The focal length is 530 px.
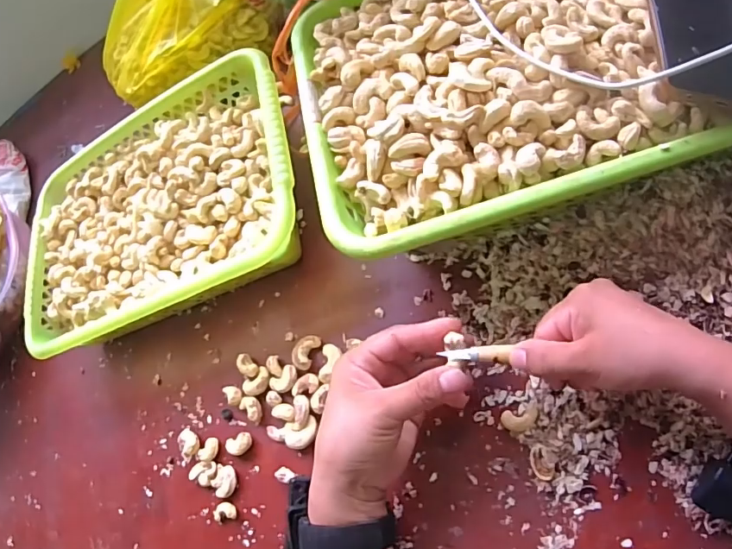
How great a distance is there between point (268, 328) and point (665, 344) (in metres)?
0.317

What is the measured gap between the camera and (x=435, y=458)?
1.179 ft

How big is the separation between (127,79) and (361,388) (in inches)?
18.83

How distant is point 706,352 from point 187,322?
43.4 centimetres

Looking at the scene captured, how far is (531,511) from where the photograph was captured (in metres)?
0.319

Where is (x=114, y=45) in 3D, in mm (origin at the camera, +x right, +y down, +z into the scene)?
(-314, -301, 581)

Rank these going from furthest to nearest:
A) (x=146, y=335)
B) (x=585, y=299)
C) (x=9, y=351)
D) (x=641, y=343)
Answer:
1. (x=9, y=351)
2. (x=146, y=335)
3. (x=585, y=299)
4. (x=641, y=343)

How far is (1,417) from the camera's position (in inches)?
23.03

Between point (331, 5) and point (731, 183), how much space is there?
35.4 centimetres

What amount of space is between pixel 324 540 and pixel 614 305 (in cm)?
21.8

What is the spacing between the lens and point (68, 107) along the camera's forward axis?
77.1cm

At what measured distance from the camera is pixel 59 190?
0.545m

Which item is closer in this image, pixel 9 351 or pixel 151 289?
pixel 151 289

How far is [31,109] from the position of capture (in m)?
0.831

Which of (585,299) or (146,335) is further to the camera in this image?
(146,335)

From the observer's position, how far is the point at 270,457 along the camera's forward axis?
0.405 metres

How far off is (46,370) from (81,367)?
0.258 ft

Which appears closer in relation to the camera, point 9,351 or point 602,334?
point 602,334

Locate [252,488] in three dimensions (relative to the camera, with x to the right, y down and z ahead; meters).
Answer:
(-0.092, 0.175, 0.403)

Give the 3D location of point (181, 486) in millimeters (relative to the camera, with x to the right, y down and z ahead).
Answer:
(-164, 189, 429)

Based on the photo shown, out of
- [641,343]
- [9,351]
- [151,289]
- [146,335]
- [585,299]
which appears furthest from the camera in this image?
[9,351]

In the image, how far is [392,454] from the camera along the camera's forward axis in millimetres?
308

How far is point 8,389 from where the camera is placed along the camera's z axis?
591mm
